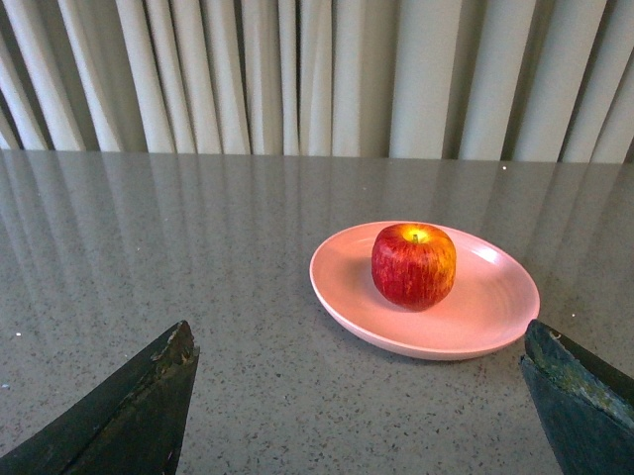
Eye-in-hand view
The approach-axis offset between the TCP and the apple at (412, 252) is 0.18 metres.
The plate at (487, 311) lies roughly 0.28 metres from the fingertips.
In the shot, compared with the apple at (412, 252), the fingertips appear lower.
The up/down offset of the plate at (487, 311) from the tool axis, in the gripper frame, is 0.15 metres down.
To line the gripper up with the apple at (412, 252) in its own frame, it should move 0.07 metres right and 0.09 metres down.
